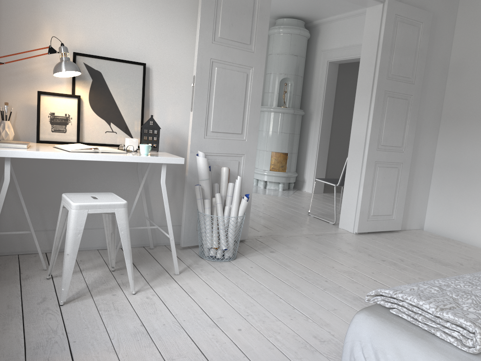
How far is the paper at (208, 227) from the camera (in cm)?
312.1
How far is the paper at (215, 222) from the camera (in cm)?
316.5
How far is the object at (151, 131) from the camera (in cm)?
289.8
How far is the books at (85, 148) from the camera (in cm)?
252.6
